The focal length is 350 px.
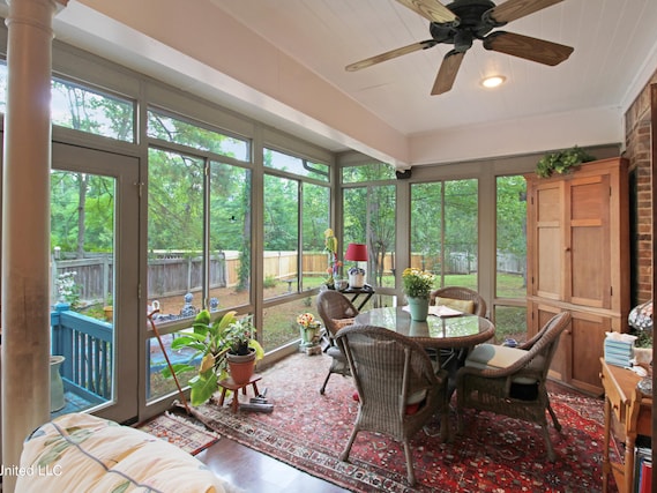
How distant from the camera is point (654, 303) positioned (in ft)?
3.93

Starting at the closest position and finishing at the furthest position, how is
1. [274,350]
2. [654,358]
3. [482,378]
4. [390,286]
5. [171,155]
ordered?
[654,358] → [482,378] → [171,155] → [274,350] → [390,286]

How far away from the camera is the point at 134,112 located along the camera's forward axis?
2689 mm

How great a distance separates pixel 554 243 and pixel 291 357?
124 inches

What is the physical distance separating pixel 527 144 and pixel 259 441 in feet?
12.9

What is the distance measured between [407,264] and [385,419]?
111 inches

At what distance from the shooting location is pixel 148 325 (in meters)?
2.83

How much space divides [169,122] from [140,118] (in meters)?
0.30

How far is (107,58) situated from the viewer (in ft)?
8.05

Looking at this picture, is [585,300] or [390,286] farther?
[390,286]

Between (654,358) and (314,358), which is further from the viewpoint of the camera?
(314,358)

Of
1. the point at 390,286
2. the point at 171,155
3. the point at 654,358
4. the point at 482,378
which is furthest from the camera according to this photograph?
the point at 390,286

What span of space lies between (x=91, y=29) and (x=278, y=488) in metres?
2.59

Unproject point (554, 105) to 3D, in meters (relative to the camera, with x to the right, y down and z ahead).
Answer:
(2.28, -1.42, 3.49)

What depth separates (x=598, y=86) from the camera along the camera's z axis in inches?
119

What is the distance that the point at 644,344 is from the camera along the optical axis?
7.42 ft

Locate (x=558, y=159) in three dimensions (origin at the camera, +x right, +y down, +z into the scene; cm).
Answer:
(225, -85, 339)

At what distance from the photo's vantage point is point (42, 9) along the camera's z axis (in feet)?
4.69

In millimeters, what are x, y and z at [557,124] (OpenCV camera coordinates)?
(2438, -1305, 3694)

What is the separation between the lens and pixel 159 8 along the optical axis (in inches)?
68.0

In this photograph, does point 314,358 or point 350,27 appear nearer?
point 350,27

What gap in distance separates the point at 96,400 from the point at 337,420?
178cm

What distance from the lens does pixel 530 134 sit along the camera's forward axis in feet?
12.5
